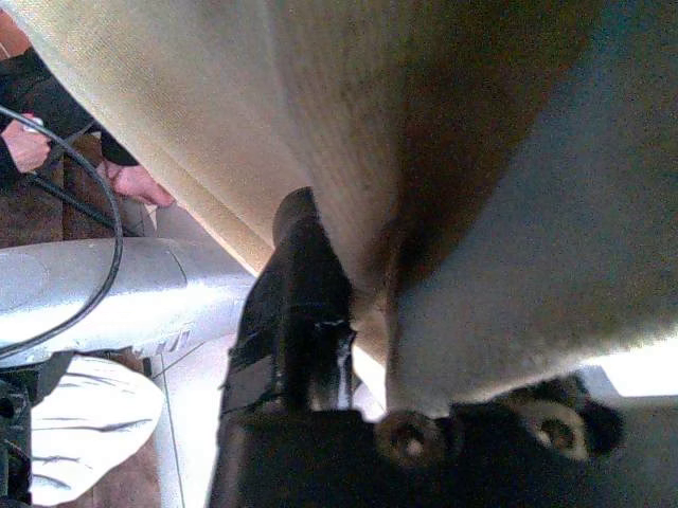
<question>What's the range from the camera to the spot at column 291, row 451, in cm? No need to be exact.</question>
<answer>6 cm.</answer>
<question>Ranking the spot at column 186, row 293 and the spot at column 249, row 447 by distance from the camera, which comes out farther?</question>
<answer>The spot at column 186, row 293.</answer>
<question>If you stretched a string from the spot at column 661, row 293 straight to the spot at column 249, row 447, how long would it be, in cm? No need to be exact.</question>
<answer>7 cm.</answer>
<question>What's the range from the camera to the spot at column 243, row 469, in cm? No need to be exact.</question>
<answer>6 cm.</answer>
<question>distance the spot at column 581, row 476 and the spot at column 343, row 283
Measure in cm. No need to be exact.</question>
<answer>4 cm.</answer>
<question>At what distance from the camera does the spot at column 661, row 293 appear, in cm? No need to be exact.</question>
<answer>6 cm.</answer>
